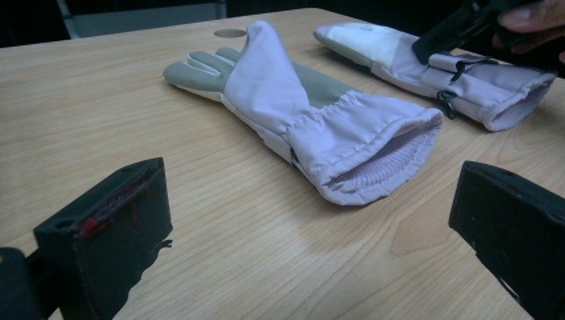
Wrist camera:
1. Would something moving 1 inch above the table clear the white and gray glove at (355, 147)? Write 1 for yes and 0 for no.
0
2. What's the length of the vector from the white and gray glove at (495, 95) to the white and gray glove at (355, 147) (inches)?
around 6.3 inches
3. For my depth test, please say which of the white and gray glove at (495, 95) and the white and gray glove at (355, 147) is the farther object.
the white and gray glove at (495, 95)
